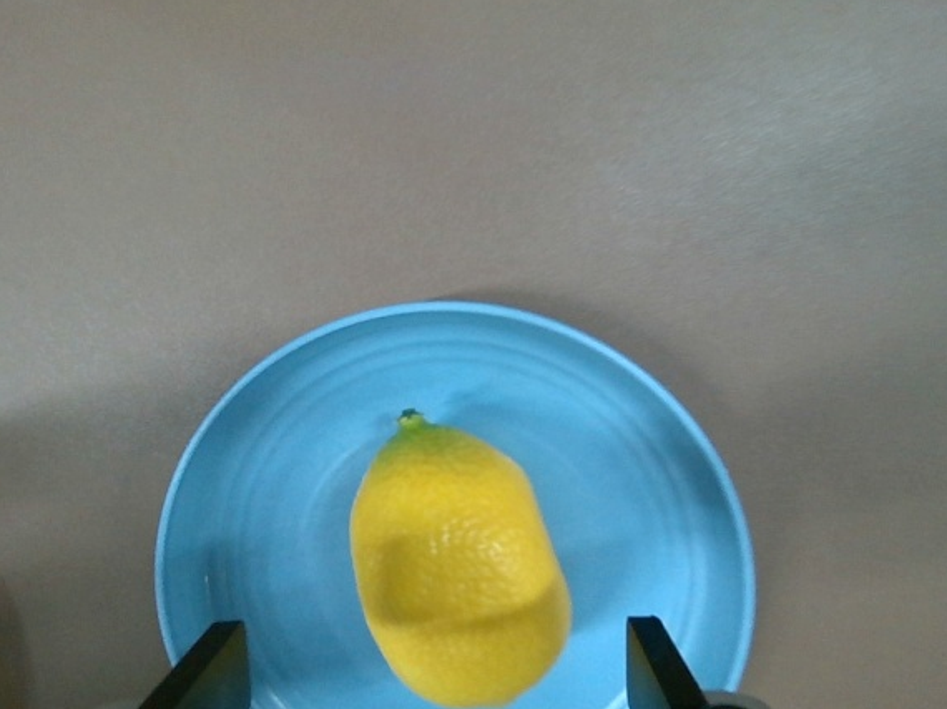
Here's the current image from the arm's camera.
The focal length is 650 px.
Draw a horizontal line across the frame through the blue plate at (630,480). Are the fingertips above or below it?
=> Below.
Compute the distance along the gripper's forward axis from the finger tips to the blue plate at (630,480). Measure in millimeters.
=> 50 mm.
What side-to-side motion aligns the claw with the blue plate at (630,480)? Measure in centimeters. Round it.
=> 6 cm right.
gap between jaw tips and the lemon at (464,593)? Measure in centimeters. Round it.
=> 1 cm.
